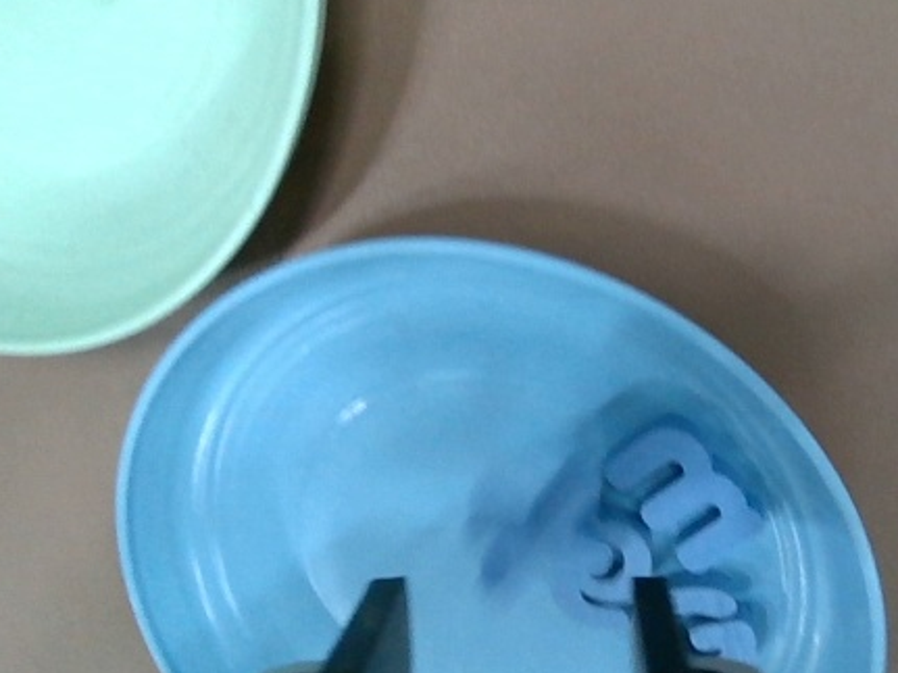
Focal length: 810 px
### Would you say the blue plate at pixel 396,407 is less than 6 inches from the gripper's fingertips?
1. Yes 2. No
1. Yes

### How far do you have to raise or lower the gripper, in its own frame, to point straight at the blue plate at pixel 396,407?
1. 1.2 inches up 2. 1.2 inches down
1. 1.2 inches up

